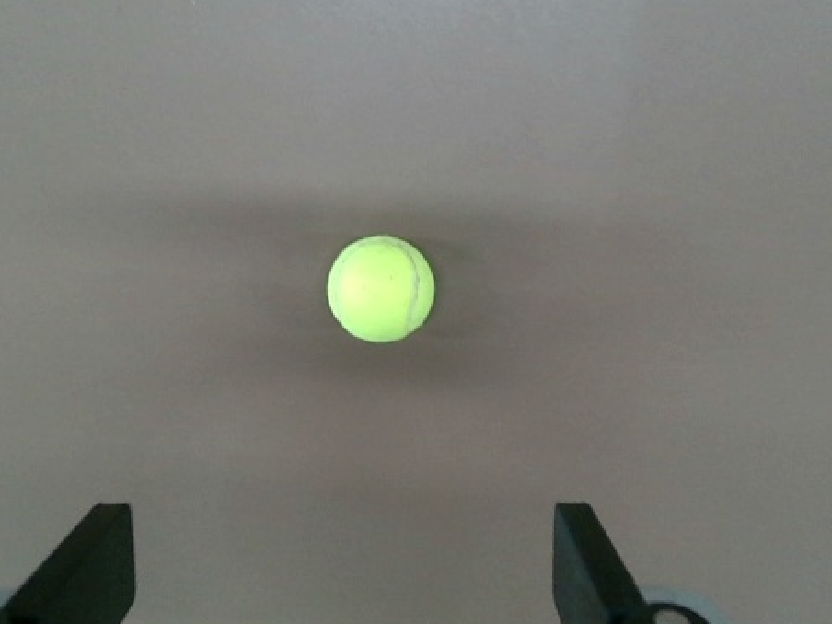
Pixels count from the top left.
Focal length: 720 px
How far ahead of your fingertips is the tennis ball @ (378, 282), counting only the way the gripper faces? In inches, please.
10.1 in.
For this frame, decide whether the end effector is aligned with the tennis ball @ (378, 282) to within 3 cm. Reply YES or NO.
YES.
